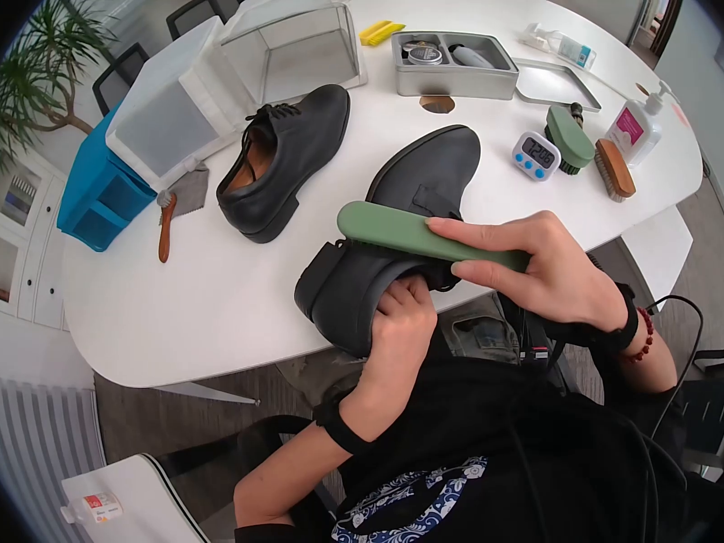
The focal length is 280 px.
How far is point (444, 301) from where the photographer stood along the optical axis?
30.8cm

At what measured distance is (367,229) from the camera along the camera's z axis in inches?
8.61

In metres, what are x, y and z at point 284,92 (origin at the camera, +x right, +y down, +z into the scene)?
(-0.161, -0.366, 0.470)

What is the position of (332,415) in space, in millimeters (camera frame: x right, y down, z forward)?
(-28, 136, 239)

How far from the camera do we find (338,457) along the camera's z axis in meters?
0.234

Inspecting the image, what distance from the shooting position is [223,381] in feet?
3.416

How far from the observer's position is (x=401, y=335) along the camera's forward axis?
23.8cm

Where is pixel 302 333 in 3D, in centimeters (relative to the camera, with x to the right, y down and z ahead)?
(-7.3, 7.6, 32.8)

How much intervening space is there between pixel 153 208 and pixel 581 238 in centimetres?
75.9

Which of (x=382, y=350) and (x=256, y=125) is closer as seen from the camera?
(x=382, y=350)

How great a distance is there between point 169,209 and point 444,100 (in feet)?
1.772

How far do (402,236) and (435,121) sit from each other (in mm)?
290

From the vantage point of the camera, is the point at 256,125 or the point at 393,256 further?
the point at 256,125

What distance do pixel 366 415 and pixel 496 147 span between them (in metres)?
0.402

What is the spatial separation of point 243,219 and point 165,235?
227 millimetres

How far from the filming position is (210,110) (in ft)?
1.159

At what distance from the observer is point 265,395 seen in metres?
1.037

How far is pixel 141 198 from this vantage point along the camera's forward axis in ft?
1.398

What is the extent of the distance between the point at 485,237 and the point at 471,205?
0.173 meters

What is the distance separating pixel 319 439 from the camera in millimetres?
238
